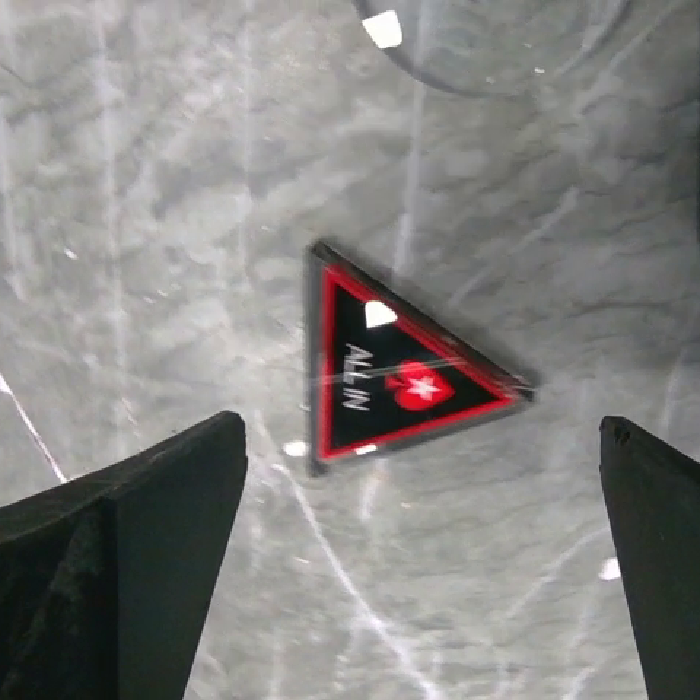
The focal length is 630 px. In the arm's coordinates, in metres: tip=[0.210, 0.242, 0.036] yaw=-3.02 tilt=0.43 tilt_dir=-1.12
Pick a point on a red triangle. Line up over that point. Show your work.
Red triangle: at (400, 387)
Where the gripper would land: (435, 380)
Error right in the image ≈ -0.009 m
Error up in the image ≈ -0.003 m
Image right, in the arm's axes = (cos(yaw), sin(yaw)) = (cos(-3.02), sin(-3.02)) = (-0.993, -0.121)
Image up, in the arm's axes = (-sin(yaw), cos(yaw)) = (0.121, -0.993)
Move = error right × image right + error up × image up = -0.009 × (-0.993, -0.121) + (-0.003) × (0.121, -0.993) = (0.009, 0.004) m
Goal = tip + move = (0.210, 0.242) + (0.009, 0.004) = (0.219, 0.246) m
Distance to move = √(0.009² + 0.004²) = 0.010 m
Lined up before moving (within 0.02 m)? 0.010 < 0.02, so yes
